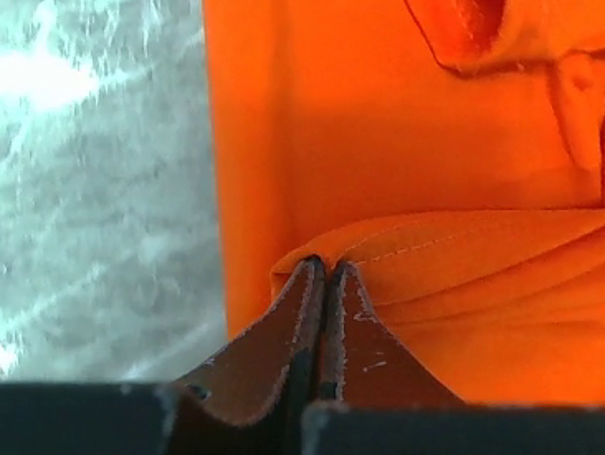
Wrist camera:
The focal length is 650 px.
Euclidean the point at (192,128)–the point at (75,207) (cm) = 3.6
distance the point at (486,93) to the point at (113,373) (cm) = 13.2
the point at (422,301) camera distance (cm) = 17.3
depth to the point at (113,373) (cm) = 17.9
